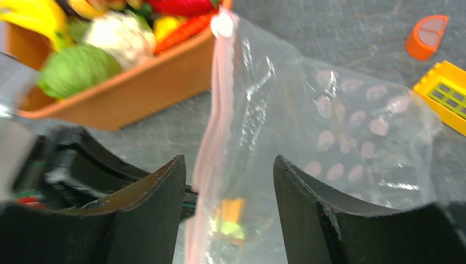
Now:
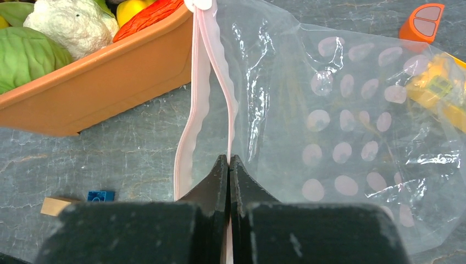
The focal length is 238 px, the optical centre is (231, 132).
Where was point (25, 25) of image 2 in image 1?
[83, 39]
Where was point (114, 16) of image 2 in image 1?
[152, 30]
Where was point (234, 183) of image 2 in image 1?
on the gripper
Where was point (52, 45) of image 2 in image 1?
[107, 58]
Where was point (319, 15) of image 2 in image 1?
[331, 26]
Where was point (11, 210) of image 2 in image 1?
hidden
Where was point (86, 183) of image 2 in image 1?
hidden
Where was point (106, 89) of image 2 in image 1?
[146, 93]
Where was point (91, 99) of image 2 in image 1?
[134, 101]
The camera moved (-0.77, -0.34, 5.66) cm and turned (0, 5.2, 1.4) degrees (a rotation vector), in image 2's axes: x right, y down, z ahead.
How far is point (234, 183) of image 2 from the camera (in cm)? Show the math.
Same point in image 1: it moves with the camera, so can't triangulate
Estimated depth ≈ 9.8 cm
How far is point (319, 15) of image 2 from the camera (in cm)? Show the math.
Same point in image 1: (331, 26)
Lens distortion: small
With the camera's turn undone = (331, 26) rotated by (0, -5.2, -1.4) degrees = (304, 27)
Parallax in x = 304 - 319 = -15 px
Pixels from centre = 304 - 231 = 73 px
Depth = (focal length · move right - pixels from centre · move ahead) / parallax = (238 · (-0.77) - 73 · 5.66) / (-15) = (-183.26 - 413.18) / (-15) = -596.44 / (-15) = 39.8 cm
